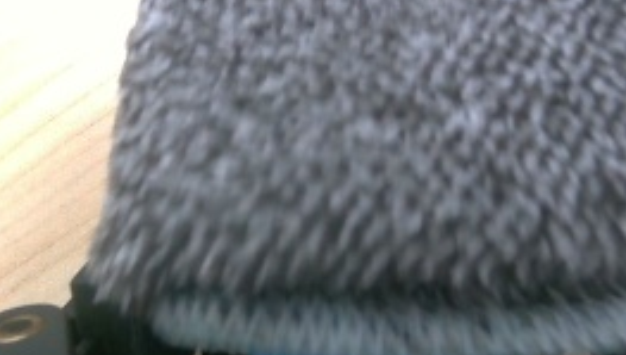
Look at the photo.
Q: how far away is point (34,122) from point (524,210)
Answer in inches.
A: 4.6 inches
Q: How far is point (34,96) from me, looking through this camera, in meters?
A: 0.133 meters
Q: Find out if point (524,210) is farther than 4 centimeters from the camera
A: Yep
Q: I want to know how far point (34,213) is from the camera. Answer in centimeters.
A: 11.6 centimeters
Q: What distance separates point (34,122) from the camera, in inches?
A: 5.1 inches
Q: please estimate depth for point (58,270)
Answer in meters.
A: 0.109 meters
